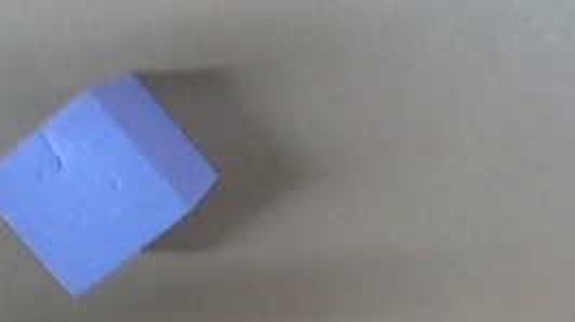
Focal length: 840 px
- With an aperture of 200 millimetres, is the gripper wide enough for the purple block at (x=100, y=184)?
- Yes.
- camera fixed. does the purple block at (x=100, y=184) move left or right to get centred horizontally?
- Right.
